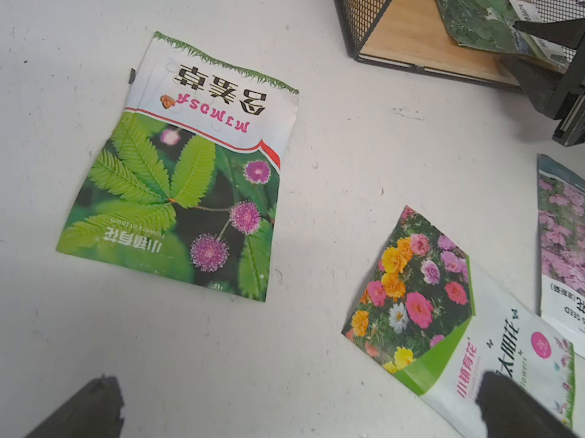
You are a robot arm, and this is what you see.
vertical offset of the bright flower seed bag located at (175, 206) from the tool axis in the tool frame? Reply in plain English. Move the gripper 25 mm down.
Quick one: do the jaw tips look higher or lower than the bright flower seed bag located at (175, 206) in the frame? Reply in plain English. In the frame, the jaw tips appear lower than the bright flower seed bag located at (175, 206).
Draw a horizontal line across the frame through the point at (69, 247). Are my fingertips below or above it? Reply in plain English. The fingertips appear below the point at (69, 247) in the frame.
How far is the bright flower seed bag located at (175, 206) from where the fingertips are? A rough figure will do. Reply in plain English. Distance is 127 mm.
